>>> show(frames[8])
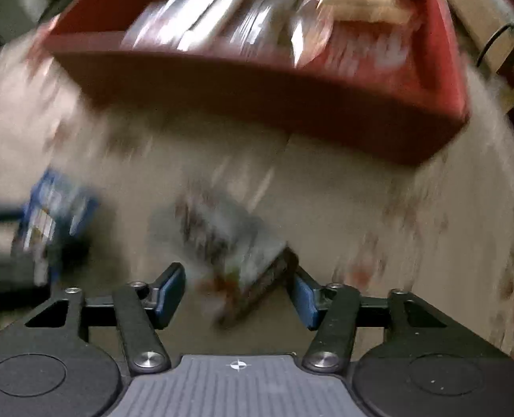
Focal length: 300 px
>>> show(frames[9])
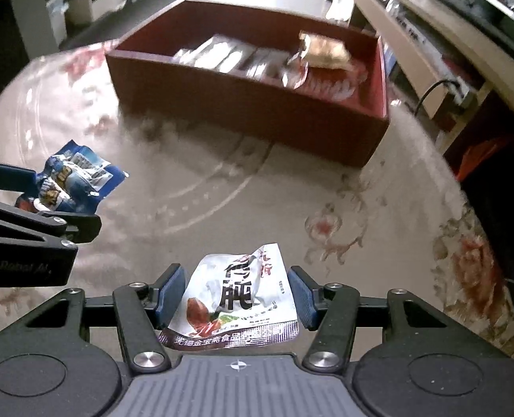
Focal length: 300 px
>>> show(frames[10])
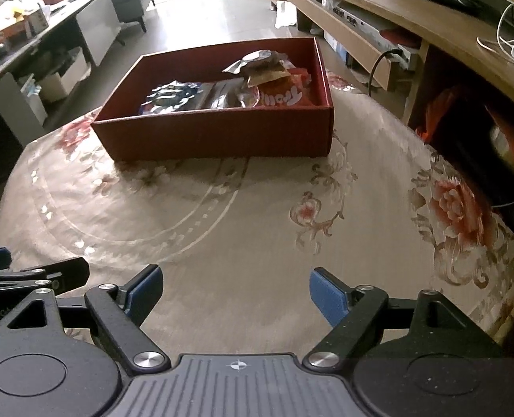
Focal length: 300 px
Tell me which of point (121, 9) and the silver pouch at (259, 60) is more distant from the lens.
Point (121, 9)
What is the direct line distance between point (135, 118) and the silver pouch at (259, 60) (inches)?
6.0 in
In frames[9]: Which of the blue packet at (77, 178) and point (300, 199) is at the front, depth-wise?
The blue packet at (77, 178)
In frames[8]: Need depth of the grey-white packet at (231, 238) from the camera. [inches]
5.9 in
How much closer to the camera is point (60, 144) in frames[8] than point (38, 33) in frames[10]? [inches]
17.9 in
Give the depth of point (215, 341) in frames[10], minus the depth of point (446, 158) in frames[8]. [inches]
1.8 in
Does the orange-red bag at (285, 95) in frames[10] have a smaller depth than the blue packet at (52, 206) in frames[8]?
No
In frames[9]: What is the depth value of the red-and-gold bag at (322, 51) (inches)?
9.9 in
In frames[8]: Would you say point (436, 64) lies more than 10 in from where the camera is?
No
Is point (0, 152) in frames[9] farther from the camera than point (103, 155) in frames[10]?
No
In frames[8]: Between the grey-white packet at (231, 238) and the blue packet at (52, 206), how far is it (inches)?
4.8 in
